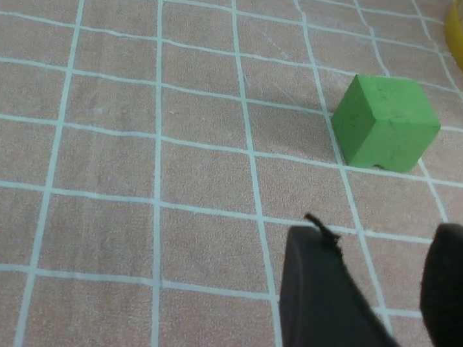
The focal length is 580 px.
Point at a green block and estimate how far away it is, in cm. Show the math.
Pixel: (383, 122)
Edges: (331, 117), (440, 129)
Size in pixels = sqrt((440 - 331)**2 + (129 - 117)**2) = 110 px
Real size ~ 5.6 cm
Distance from the camera = focal length * real size / size in pixels = 580 * 5.6 / 110 = 29.5 cm
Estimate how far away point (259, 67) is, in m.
0.36
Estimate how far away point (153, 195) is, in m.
0.27
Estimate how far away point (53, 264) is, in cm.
23.6
